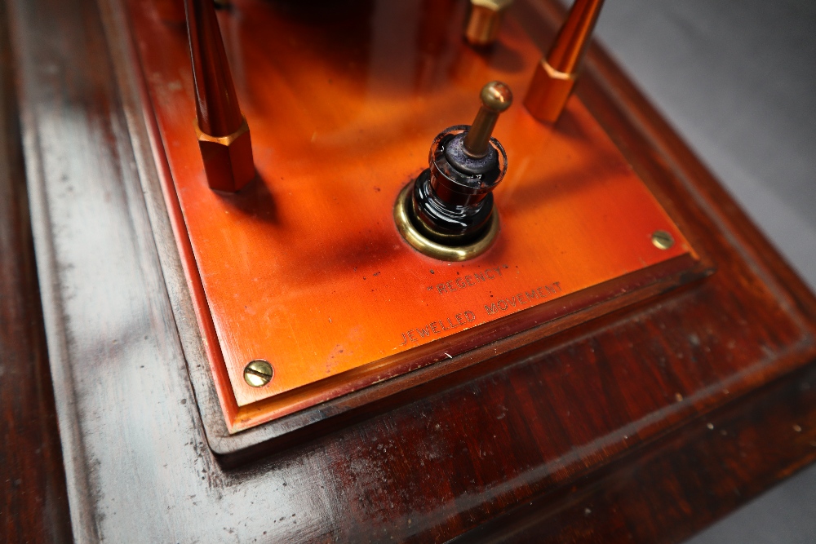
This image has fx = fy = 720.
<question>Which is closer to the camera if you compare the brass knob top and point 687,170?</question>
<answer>brass knob top</answer>
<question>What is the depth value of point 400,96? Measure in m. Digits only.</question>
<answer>0.207</answer>
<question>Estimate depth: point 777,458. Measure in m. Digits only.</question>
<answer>0.192</answer>
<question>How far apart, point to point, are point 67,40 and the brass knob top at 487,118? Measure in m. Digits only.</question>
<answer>0.129</answer>
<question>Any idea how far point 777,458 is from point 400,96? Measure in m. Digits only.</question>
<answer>0.143</answer>
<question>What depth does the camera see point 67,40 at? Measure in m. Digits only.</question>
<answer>0.205</answer>
